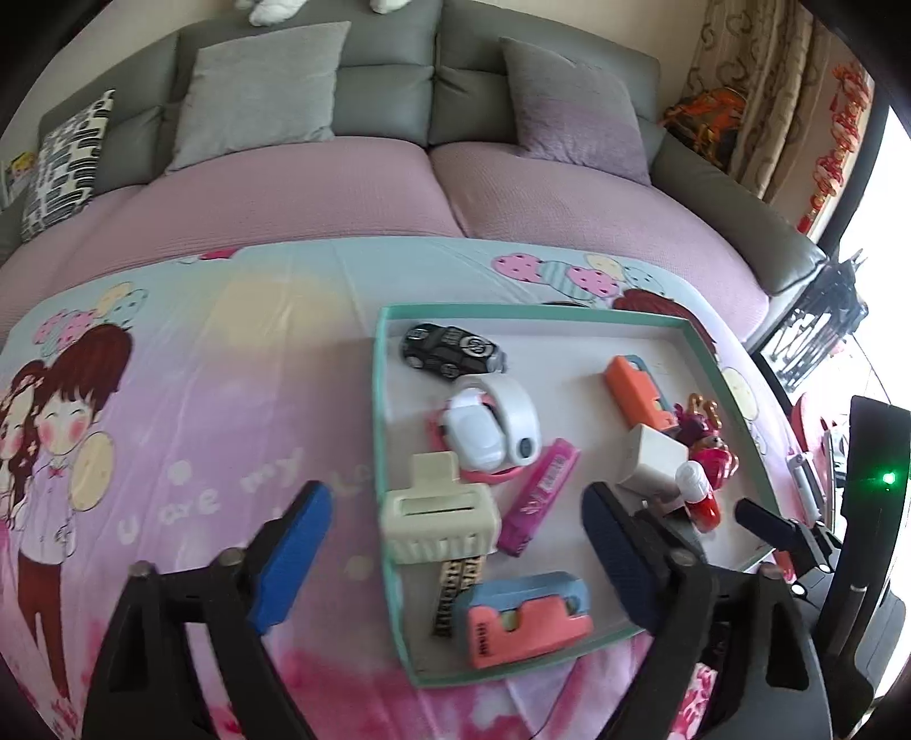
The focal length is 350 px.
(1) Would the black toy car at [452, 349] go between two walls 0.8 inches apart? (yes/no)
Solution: No.
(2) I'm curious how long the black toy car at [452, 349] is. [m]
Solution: 0.071 metres.
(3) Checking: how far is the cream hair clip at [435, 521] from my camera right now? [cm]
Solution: 14.4 centimetres.
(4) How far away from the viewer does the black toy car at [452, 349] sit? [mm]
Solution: 224 millimetres.
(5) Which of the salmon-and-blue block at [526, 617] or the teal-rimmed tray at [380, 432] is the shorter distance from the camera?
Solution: The salmon-and-blue block.
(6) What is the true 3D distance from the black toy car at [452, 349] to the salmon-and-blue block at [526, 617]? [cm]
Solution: 16.2 centimetres.
